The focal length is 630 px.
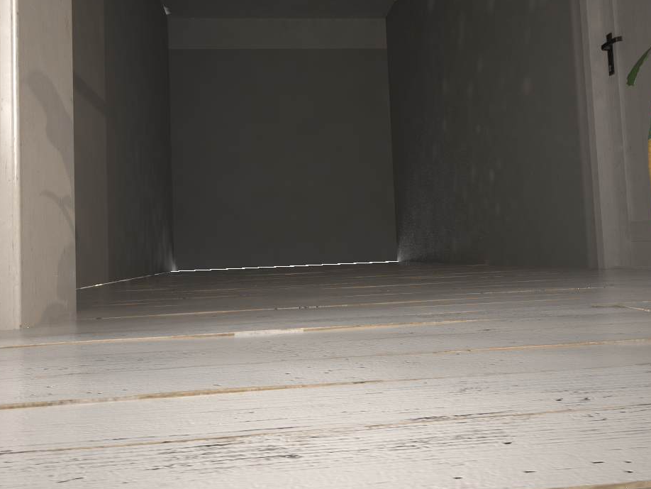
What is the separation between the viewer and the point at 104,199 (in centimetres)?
400

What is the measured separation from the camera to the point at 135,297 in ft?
7.68

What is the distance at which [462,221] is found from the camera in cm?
514

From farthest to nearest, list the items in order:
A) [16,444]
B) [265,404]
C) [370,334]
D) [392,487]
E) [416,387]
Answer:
[370,334]
[416,387]
[265,404]
[16,444]
[392,487]

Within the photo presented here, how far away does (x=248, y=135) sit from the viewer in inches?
293

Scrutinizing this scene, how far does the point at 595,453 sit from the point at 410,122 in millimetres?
6416

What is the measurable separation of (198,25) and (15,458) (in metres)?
7.57

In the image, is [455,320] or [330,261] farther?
[330,261]

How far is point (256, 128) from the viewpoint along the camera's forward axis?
7.44m

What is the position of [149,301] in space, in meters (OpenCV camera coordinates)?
(-0.59, 0.19, 2.11)

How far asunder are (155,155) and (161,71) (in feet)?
3.72

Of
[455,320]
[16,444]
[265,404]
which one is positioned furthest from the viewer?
[455,320]

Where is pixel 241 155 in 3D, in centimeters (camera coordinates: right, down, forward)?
(-100, -106, 742)

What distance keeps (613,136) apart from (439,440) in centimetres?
307

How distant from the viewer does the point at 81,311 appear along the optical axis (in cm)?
175

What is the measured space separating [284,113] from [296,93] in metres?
0.29

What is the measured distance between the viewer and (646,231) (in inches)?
114

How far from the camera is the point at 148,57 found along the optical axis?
5.86 meters

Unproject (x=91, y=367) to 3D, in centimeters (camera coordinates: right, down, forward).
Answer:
(-30, 16, 83)

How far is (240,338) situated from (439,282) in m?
1.52

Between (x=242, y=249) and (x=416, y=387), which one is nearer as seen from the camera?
(x=416, y=387)

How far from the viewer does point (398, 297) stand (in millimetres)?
1811

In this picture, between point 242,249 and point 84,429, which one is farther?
point 242,249
